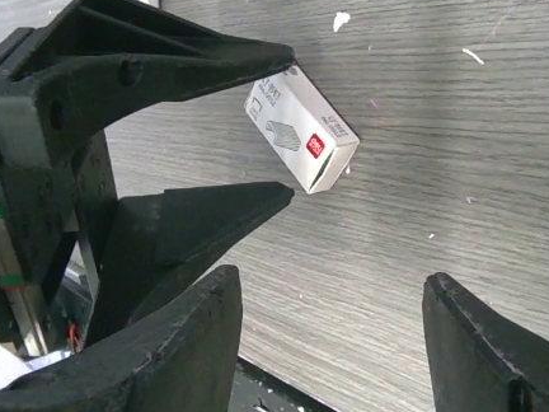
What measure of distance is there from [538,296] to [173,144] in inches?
9.42

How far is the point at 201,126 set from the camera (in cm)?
32.4

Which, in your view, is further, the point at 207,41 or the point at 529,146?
the point at 207,41

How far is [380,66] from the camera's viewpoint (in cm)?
21.6

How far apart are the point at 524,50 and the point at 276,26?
123 mm

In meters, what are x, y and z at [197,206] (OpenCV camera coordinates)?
(-0.033, 0.000, 0.250)

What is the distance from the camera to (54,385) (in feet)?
0.24

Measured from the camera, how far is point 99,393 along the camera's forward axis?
69 mm

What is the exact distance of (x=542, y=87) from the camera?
0.17m

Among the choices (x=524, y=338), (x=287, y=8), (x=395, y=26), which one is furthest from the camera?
(x=287, y=8)

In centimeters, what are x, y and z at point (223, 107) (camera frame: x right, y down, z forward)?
(-2.7, -5.3, 30.4)

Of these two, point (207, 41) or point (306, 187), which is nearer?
point (207, 41)

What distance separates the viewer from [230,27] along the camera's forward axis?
0.932 feet

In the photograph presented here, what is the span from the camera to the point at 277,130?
247mm

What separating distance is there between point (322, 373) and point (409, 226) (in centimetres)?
10.4

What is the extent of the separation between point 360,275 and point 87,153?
0.407ft

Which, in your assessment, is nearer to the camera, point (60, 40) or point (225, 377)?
point (225, 377)

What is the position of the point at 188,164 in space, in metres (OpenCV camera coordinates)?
(-0.050, -0.025, 0.342)

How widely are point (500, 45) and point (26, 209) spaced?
0.504ft

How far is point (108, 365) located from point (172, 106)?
0.28 m

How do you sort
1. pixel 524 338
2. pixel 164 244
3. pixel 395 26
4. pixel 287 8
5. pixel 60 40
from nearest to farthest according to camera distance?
pixel 524 338 → pixel 60 40 → pixel 395 26 → pixel 164 244 → pixel 287 8

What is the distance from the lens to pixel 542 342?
88 millimetres

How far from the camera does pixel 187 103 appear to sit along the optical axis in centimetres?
33.0
